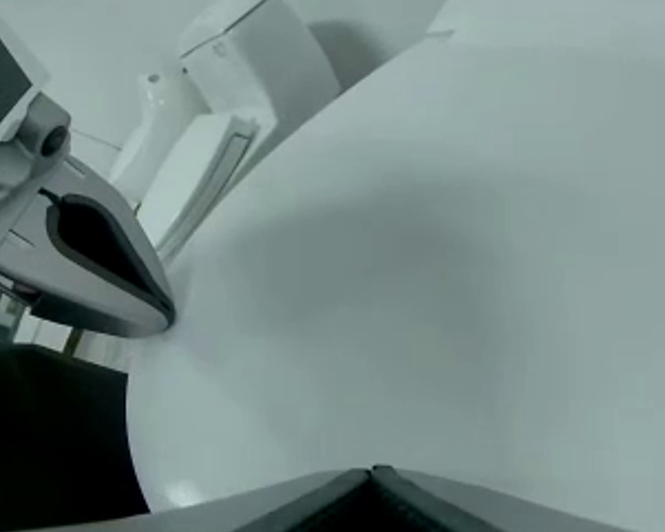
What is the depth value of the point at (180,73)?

147.7 cm

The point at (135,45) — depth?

173.0 cm

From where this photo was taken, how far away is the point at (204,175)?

73.9 cm

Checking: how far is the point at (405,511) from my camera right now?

7.7 cm

